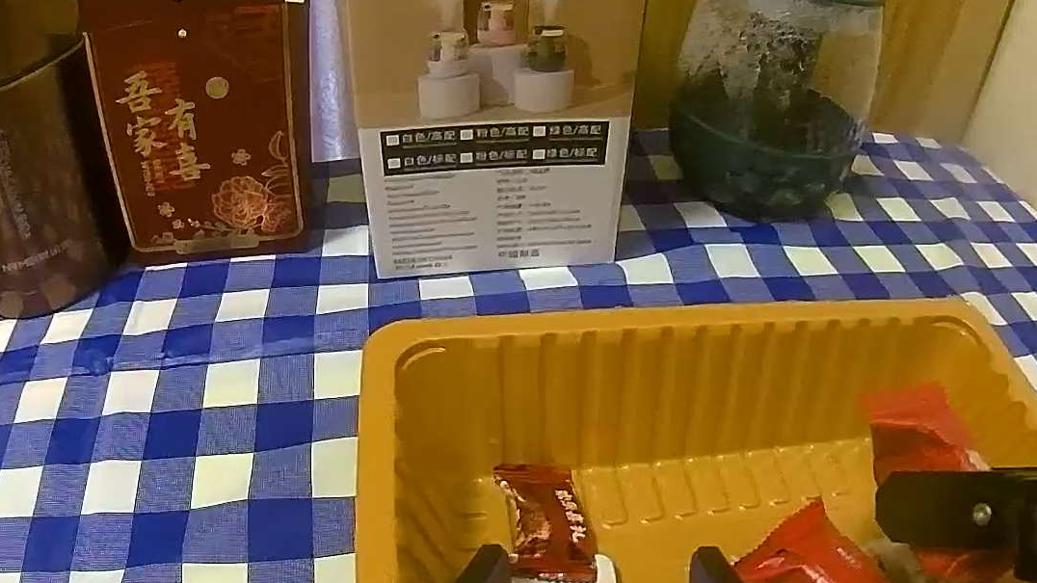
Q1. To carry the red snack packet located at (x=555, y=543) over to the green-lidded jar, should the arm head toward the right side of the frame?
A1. Yes

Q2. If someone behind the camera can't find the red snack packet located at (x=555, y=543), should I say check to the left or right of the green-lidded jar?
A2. Left

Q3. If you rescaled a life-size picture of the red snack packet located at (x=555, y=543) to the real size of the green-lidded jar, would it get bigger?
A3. Yes

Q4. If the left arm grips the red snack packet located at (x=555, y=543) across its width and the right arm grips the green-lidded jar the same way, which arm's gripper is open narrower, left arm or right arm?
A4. Left arm

